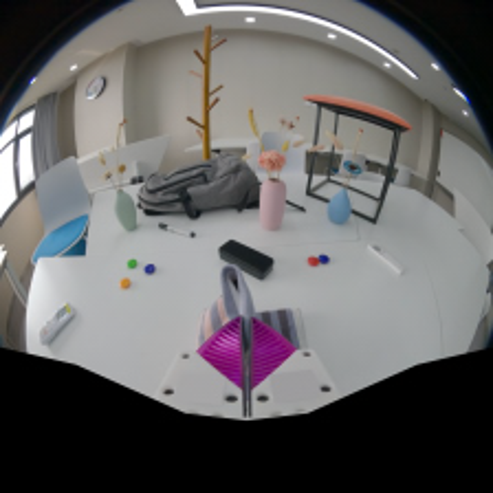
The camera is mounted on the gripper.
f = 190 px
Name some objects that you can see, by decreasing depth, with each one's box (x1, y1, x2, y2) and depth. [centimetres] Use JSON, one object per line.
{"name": "gray backpack", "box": [139, 154, 260, 218], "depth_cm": 61.6}
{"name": "blue vase", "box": [328, 187, 352, 224], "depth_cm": 59.6}
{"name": "green vase", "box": [114, 189, 136, 231], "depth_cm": 51.5}
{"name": "pink vase", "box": [260, 178, 286, 231], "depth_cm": 51.4}
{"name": "white remote control", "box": [368, 244, 403, 275], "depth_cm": 49.9}
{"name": "black rectangular case", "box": [218, 240, 273, 280], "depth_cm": 42.6}

